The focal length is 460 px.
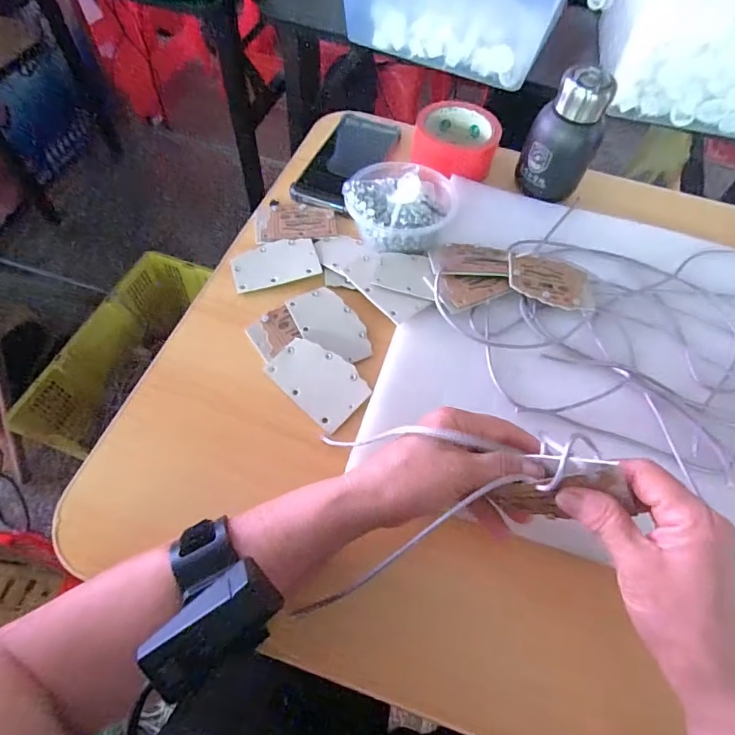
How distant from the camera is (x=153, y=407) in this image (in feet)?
1.306

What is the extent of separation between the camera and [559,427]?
38.2cm

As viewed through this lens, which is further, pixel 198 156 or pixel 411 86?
pixel 198 156

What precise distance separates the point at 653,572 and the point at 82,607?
1.029 feet

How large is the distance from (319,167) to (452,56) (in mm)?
252

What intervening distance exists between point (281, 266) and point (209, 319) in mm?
88

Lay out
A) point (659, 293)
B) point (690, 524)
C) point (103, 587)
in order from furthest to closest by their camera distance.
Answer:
point (659, 293) > point (103, 587) > point (690, 524)

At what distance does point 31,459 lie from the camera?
1012mm

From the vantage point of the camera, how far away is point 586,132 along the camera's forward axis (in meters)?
0.482

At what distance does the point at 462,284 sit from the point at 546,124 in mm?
205

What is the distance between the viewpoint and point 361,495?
0.932ft

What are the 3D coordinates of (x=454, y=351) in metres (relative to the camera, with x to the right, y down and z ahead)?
(0.078, -0.015, 0.416)

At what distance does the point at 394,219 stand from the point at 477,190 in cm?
14.5

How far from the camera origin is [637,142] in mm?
911

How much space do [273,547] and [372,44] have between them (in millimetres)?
664

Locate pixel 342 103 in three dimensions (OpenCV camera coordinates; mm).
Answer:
(-62, -644, 1136)

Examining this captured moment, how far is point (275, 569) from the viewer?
27.3 centimetres

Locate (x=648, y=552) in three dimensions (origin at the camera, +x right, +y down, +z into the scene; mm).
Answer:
(151, 99, 250)

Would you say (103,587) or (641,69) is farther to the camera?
(641,69)

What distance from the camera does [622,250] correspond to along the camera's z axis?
485mm

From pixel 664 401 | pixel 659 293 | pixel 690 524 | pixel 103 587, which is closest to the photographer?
pixel 690 524

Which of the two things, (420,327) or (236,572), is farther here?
(420,327)

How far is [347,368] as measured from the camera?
1.324ft
